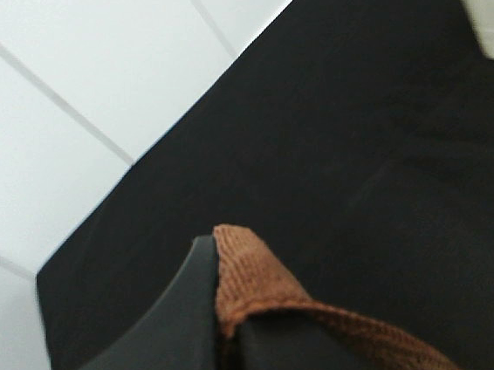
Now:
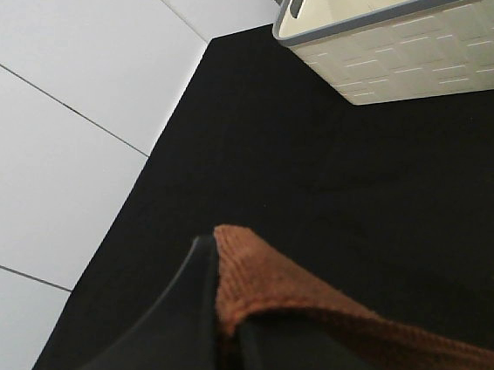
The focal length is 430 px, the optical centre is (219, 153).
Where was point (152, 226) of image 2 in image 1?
[224, 127]
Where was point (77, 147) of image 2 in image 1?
[171, 30]
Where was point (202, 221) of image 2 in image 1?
[278, 138]
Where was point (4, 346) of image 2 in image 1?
[63, 194]
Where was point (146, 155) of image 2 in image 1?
[232, 58]
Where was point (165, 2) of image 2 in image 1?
out of view
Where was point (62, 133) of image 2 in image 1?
[162, 11]
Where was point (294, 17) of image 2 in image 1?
out of view
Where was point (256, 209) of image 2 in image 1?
[342, 137]
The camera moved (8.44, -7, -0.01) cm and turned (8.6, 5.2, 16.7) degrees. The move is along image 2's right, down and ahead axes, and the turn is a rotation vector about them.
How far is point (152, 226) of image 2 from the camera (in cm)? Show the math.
In image 1: (224, 127)
Lens distortion: small
Corrected for the turn = (224, 127) rotated by (-8.6, -5.2, -16.7) degrees = (187, 196)
Parallax in x = 187 - 152 = 35 px
Pixels from centre = 187 - 219 = -32 px
Depth = (focal length * move right - pixels from centre * move ahead) / parallax = (430 * 8.44 - (-32) * (-0.01)) / 35 = (3629.2 - 0.32) / 35 = 3628.88 / 35 = 103.7 cm
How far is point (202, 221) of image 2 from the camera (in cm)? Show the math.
In image 1: (278, 138)
Lens distortion: small
Corrected for the turn = (278, 138) rotated by (-8.6, -5.2, -16.7) degrees = (242, 191)
Parallax in x = 242 - 202 = 40 px
Pixels from centre = 242 - 219 = 23 px
Depth = (focal length * move right - pixels from centre * move ahead) / parallax = (430 * 8.44 - 23 * (-0.01)) / 40 = (3629.2 - (-0.23)) / 40 = 3629.43 / 40 = 90.7 cm
